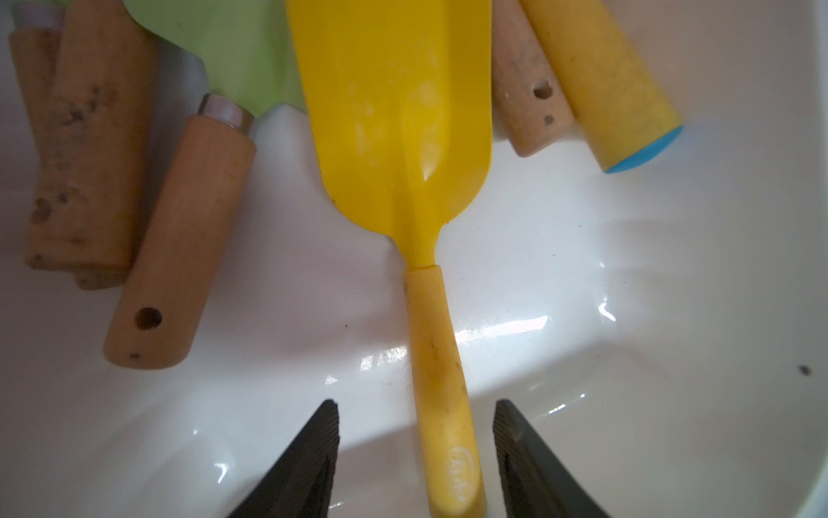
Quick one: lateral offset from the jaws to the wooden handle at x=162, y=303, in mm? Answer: 81 mm left
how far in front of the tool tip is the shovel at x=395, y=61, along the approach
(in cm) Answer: About 5 cm
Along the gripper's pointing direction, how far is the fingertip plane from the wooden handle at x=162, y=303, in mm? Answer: About 14 mm
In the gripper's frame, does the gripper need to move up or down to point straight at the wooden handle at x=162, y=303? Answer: Up
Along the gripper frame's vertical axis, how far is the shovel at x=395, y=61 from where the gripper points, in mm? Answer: 98 mm up
